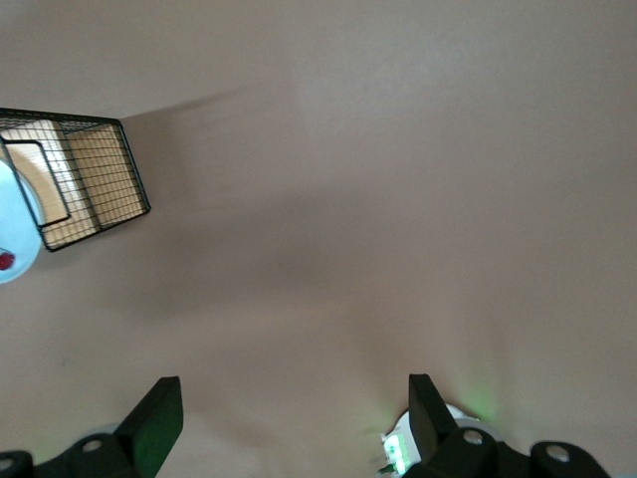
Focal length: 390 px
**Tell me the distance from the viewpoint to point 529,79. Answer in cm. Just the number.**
58.3

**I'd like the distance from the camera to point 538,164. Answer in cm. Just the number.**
61.6

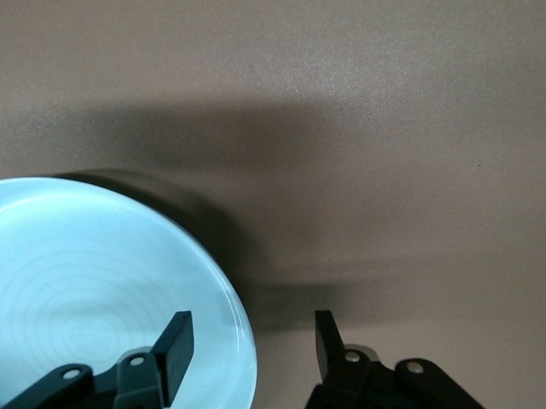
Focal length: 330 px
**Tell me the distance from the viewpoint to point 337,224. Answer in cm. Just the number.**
16.2

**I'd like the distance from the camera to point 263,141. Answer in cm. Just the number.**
15.4

